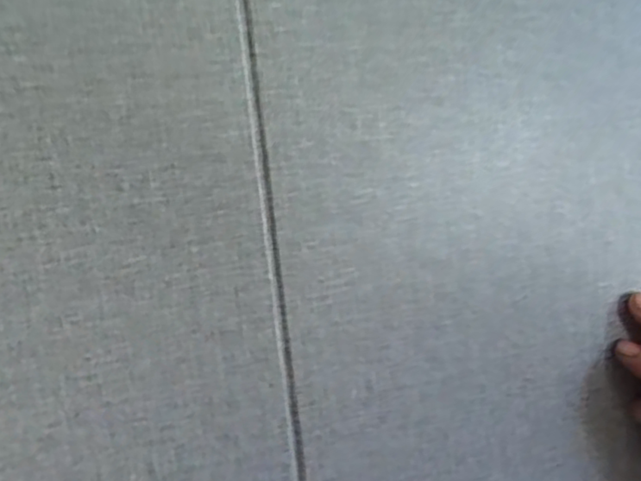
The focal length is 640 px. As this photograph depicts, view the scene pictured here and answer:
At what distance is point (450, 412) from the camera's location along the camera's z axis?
341 millimetres

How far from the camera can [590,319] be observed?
13.95 inches

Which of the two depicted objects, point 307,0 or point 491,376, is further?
point 491,376

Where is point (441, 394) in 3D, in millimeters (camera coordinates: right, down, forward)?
(65, 82, 338)

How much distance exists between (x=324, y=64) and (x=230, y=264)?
10.6 centimetres

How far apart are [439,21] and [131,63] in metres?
0.148

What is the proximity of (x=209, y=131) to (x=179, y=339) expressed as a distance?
0.098 m

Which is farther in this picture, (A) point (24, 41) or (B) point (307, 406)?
(B) point (307, 406)

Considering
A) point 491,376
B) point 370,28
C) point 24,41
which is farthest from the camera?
point 491,376

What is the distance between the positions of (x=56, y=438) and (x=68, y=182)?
0.374 ft

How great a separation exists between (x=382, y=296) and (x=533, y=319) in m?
0.090

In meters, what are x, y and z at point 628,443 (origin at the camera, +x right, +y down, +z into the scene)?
(0.183, 0.121, 0.367)

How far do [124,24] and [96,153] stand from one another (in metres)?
0.057

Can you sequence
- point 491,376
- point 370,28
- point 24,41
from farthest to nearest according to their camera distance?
point 491,376 > point 370,28 > point 24,41

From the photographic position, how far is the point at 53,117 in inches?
11.30

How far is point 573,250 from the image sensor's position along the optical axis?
1.139 ft

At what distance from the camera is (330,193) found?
31.5 cm

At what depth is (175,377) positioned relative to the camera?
0.308 m

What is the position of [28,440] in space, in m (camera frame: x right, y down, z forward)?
(-0.128, 0.088, 0.297)

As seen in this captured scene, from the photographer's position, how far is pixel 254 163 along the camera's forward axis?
0.306m

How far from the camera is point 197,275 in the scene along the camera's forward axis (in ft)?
1.002

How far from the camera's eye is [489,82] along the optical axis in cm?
32.8
